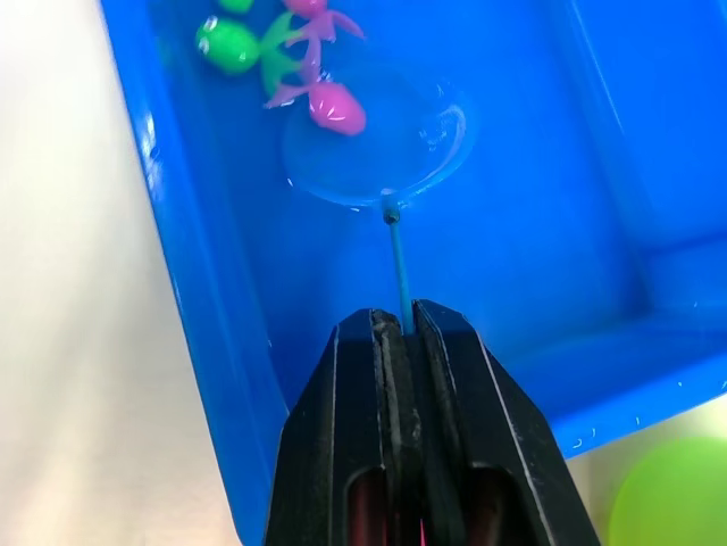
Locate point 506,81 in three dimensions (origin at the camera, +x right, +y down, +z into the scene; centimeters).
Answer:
(6.5, -8.6, 20.3)

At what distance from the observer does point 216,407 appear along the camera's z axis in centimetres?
9.8

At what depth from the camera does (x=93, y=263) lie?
0.180m

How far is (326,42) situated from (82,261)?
0.440ft

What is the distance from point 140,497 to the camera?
165 mm

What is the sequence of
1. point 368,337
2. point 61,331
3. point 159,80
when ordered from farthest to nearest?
point 61,331 → point 159,80 → point 368,337

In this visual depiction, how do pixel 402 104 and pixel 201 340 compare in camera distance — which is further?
pixel 402 104

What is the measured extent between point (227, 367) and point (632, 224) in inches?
7.43

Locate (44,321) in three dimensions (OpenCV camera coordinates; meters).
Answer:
(-0.124, 0.020, 0.173)

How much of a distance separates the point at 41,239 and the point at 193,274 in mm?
119

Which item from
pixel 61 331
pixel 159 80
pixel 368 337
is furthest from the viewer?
pixel 61 331

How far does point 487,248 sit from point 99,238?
0.528 feet

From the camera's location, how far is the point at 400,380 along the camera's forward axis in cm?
6.9

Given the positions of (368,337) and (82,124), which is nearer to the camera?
(368,337)

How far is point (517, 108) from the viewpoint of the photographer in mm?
202

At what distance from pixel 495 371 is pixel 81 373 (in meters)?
0.167

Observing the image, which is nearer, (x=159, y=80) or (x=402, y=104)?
(x=159, y=80)

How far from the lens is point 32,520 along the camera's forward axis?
15.8 centimetres

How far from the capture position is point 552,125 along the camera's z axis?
0.673 ft

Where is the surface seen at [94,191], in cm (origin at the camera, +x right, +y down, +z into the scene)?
(-11.2, -3.3, 18.5)

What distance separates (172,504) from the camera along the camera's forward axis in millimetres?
167

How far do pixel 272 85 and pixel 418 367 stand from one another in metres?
0.144

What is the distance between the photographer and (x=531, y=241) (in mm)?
192
